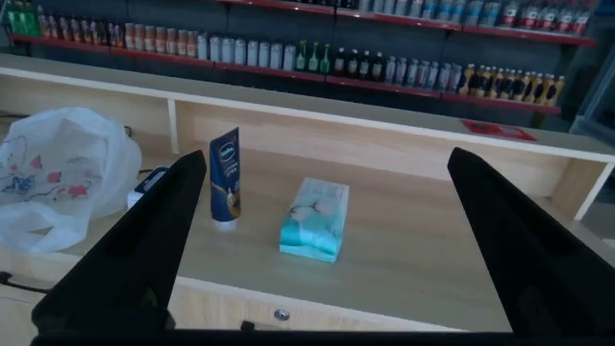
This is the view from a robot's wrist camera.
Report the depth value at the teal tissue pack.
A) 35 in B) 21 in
B
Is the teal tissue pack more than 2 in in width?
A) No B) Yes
B
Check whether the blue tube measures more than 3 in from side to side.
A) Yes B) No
B
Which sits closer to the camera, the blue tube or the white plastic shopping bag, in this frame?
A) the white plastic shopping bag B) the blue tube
B
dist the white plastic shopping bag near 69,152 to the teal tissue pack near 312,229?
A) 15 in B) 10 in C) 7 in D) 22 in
D
